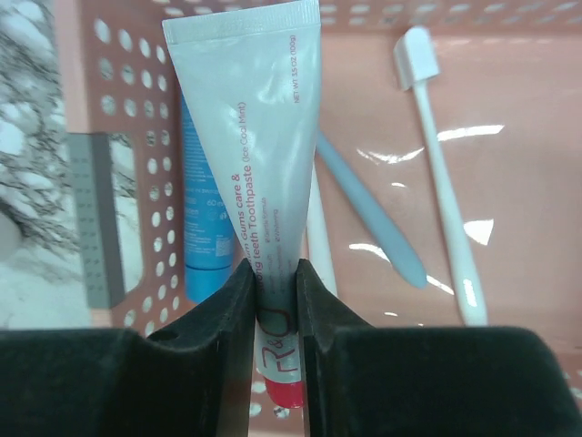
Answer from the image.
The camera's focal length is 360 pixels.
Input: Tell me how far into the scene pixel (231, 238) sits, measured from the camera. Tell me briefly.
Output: The camera sees pixel (231, 238) at a depth of 21.7 cm.
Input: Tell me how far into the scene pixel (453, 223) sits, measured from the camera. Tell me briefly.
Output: The camera sees pixel (453, 223) at a depth of 21.0 cm.
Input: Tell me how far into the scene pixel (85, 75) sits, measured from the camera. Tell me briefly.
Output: The camera sees pixel (85, 75) at a depth of 14.1 cm.
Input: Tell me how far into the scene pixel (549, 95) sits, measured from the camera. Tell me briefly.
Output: The camera sees pixel (549, 95) at a depth of 19.6 cm.
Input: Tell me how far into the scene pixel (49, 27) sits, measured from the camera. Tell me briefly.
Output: The camera sees pixel (49, 27) at a depth of 21.7 cm.
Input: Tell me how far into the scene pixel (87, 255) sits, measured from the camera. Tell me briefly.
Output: The camera sees pixel (87, 255) at a depth of 15.8 cm.
